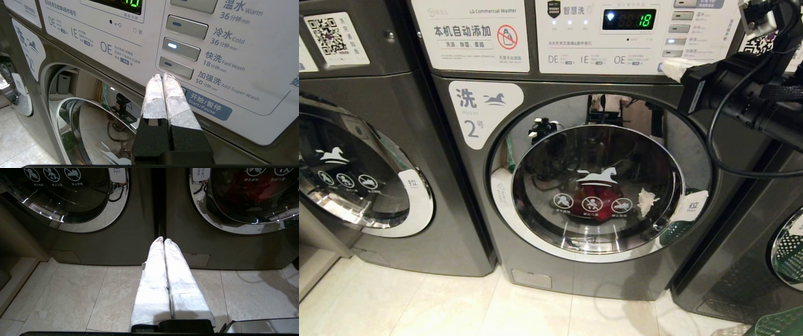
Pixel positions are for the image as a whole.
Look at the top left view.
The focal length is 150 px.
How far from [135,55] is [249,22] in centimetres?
9.7

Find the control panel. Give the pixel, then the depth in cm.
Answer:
(198, 46), 11.7 cm

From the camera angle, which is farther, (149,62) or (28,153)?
(28,153)

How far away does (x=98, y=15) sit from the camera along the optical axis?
6.23 inches

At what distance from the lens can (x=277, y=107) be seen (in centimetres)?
10.7

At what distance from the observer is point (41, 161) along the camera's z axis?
2.922 feet

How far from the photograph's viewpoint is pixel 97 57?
18.5 centimetres

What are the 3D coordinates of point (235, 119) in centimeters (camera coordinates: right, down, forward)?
(7.1, 2.9, 12.3)

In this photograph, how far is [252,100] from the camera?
111 mm

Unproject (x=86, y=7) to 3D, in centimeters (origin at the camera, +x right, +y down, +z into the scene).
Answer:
(-6.7, -8.3, 16.1)

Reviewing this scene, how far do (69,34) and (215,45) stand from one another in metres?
0.183

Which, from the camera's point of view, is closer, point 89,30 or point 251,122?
point 251,122

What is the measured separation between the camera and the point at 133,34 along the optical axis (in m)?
0.145

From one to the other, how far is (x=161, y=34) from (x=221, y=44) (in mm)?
49

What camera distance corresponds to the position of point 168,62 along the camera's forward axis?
13.6 cm

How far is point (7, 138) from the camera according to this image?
98.2cm

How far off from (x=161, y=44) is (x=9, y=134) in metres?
1.339

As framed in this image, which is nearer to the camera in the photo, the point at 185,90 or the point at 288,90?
the point at 288,90
